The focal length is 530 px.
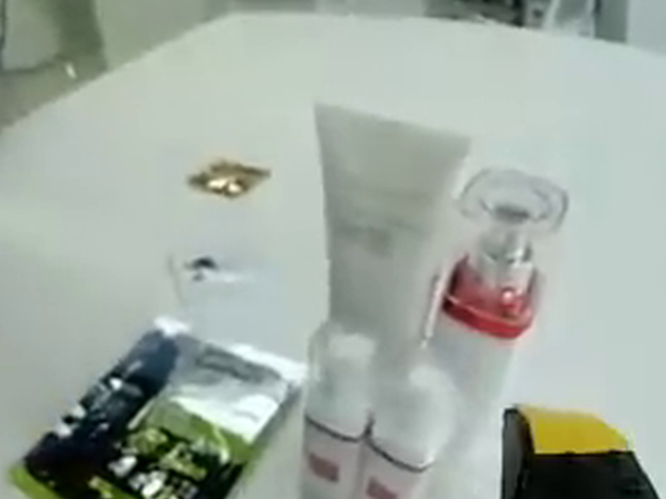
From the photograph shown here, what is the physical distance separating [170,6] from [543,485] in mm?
2868

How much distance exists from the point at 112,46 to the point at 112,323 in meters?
2.940

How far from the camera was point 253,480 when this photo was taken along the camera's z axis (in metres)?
0.272

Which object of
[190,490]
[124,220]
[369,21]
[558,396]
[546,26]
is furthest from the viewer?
[546,26]

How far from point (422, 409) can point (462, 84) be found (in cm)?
65.9

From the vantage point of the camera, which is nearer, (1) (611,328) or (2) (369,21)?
(1) (611,328)

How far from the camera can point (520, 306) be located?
7.74 inches

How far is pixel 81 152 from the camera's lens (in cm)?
59.6

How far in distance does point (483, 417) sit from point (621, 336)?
0.194 metres

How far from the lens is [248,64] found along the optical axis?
2.778 ft

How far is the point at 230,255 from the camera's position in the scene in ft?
1.425

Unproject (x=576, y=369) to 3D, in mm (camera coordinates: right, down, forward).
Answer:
(169, 83, 332)

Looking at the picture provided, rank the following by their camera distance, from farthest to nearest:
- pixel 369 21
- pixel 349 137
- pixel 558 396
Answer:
pixel 369 21 → pixel 558 396 → pixel 349 137

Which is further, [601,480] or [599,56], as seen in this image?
[599,56]

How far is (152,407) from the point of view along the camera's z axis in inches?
11.94

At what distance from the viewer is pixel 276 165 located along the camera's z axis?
0.559 m

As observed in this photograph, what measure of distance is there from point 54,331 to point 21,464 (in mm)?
120

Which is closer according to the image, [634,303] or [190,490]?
[190,490]

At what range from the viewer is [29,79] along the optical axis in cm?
308.6

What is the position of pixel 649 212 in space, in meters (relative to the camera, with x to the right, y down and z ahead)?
(0.329, -0.025, 0.477)

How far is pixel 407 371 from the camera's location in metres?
0.185

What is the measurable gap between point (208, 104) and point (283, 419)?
1.719 ft

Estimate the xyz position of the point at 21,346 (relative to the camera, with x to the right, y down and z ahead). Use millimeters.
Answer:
(-221, 78, 338)
